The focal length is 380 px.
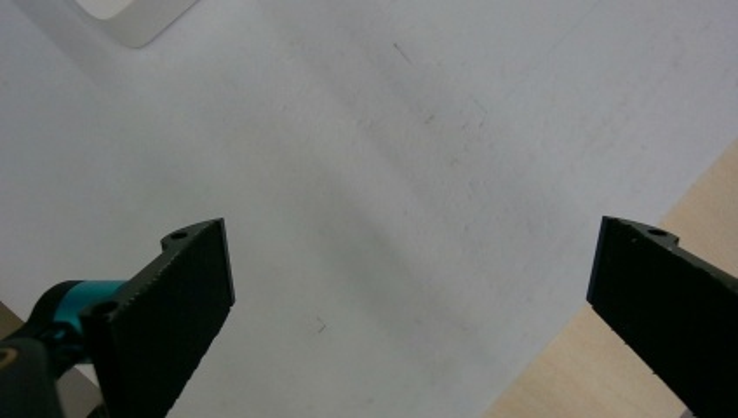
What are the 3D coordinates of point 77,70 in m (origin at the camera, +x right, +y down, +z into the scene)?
(-0.147, -0.070, 0.190)

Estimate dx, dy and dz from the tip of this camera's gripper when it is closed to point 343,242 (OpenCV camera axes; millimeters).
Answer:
(-22, 12, 92)

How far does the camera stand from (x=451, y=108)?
0.213 metres

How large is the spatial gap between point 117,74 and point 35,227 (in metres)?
0.087

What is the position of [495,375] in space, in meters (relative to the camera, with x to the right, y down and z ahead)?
(0.072, 0.094, 0.213)

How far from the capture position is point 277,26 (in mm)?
202

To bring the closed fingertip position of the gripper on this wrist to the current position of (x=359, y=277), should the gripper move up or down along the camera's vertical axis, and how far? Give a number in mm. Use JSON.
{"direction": "down", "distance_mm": 31}

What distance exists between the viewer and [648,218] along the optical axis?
0.742 feet

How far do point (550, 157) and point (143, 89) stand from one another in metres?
0.226

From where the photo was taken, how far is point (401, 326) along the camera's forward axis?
207mm

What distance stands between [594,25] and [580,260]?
140 millimetres

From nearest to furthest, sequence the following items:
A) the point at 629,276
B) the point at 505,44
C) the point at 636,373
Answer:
the point at 629,276, the point at 505,44, the point at 636,373

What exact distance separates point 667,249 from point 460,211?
0.456 ft

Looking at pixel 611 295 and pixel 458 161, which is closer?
pixel 611 295

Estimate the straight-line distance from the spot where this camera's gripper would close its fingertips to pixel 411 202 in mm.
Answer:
98

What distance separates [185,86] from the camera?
196 mm

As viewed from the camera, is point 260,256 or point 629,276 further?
point 260,256

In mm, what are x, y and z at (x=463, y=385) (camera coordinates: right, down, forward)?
(53, 99, 211)

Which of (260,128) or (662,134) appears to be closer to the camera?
(260,128)

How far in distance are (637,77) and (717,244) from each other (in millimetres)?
121

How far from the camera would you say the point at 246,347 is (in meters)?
0.197

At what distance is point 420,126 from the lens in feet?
0.690

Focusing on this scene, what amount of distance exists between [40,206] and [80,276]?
1.56 inches

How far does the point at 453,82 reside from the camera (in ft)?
0.699

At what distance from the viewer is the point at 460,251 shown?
0.695 feet

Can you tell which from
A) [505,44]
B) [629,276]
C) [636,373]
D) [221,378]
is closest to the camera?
[629,276]

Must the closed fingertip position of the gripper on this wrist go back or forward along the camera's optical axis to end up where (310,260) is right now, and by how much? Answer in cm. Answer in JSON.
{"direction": "forward", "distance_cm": 8.9}
